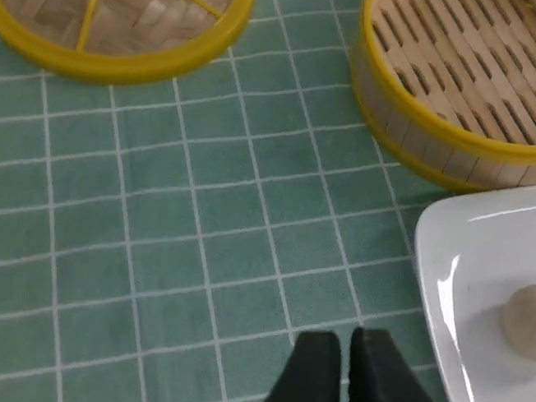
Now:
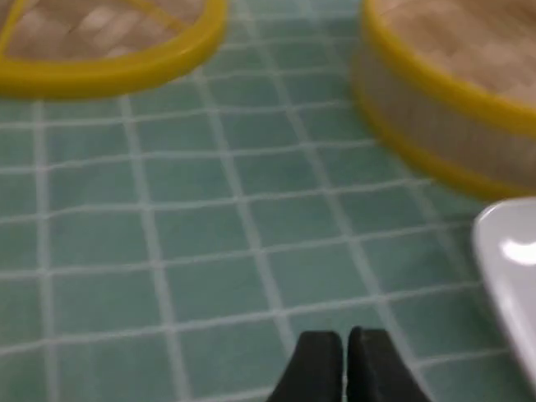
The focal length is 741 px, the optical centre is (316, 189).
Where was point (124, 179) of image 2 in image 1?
[178, 163]
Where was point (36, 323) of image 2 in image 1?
[125, 282]
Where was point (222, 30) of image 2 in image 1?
[249, 7]
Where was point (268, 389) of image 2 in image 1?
[269, 331]
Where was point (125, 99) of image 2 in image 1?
[175, 82]
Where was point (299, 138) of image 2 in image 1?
[307, 122]
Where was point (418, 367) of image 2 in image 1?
[365, 319]
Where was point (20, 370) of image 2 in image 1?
[117, 314]
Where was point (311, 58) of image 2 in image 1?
[321, 35]
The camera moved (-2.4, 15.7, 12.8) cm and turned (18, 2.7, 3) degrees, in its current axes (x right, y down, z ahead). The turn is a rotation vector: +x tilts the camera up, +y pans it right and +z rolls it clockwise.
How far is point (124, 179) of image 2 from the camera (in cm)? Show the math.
Match in image 1: (178, 163)
Lens distortion: small
Corrected for the turn = (178, 163) rotated by (-18, -2.7, -3) degrees = (140, 411)
Parallax in y = 411 − 179 = 232 px
Pixels from centre = 411 − 189 = 222 px
Depth = (focal length × move down − pixels from centre × move ahead) / parallax = (741 × 15.7 − 222 × 12.8) / 232 = (11633.7 − 2841.6) / 232 = 8792.1 / 232 = 37.9 cm
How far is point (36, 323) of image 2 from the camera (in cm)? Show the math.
Match in image 1: (125, 282)
Lens distortion: small
Corrected for the turn = (125, 282) rotated by (-18, -2.7, -3) degrees = (78, 553)
Parallax in y = 553 − 323 = 230 px
Pixels from centre = 553 − 189 = 364 px
Depth = (focal length × move down − pixels from centre × move ahead) / parallax = (741 × 15.7 − 364 × 12.8) / 230 = (11633.7 − 4659.2) / 230 = 6974.5 / 230 = 30.3 cm
